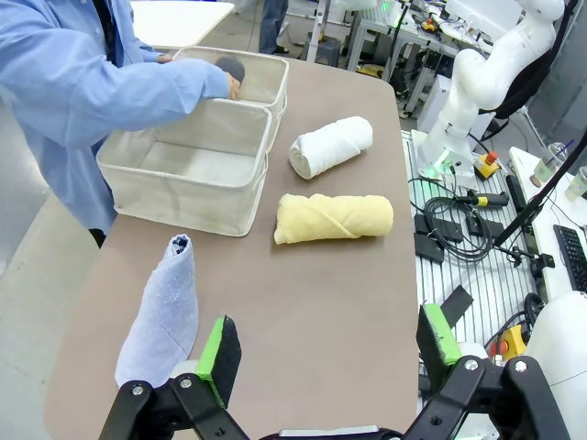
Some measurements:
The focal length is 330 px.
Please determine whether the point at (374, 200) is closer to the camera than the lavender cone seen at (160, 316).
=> no
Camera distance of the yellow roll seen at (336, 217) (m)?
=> 0.580 m
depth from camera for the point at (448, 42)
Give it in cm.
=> 194.9 cm
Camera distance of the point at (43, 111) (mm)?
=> 392 mm
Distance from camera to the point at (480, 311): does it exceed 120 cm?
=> no
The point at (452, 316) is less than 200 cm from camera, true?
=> yes
